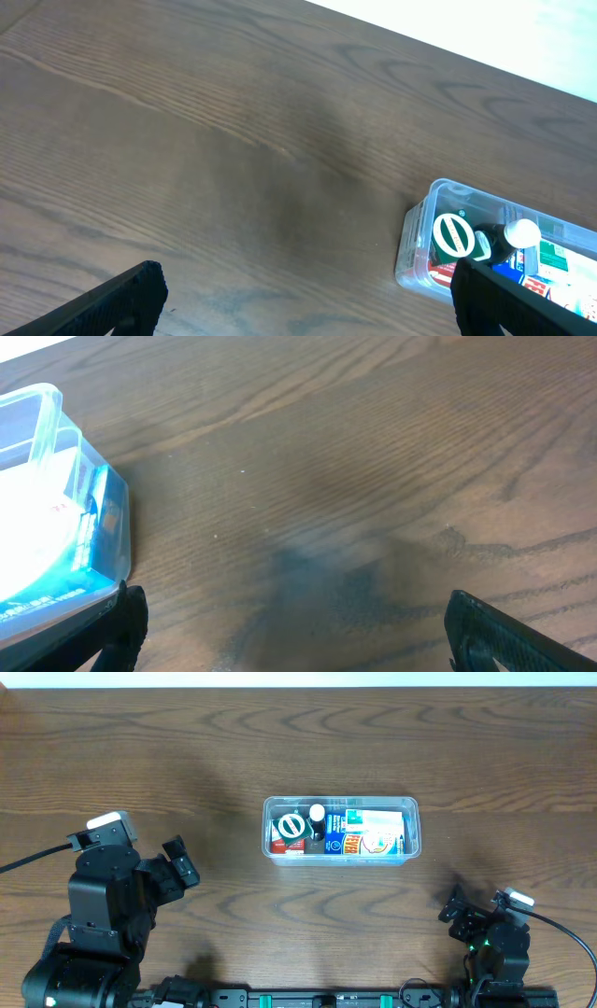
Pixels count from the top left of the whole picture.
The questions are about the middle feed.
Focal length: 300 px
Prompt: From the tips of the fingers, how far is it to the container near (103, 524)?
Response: About 19.0 cm

